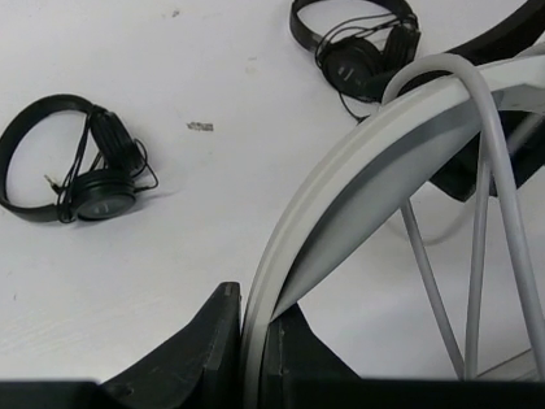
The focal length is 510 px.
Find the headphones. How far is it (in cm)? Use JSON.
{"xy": [100, 194], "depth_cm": 51.2}
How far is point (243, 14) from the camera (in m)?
0.66
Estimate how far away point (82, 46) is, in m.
0.63
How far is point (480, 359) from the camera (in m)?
0.55
